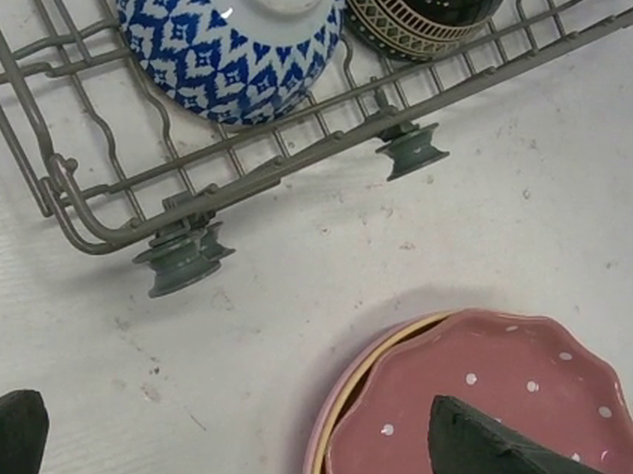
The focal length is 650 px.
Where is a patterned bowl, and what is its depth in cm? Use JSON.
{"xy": [227, 24], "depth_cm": 27.8}
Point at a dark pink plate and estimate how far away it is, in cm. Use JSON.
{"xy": [501, 360], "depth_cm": 36.2}
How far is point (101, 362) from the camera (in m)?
0.313
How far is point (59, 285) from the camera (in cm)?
30.5
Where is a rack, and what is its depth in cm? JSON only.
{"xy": [210, 165], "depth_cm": 33.4}
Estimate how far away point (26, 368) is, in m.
0.299
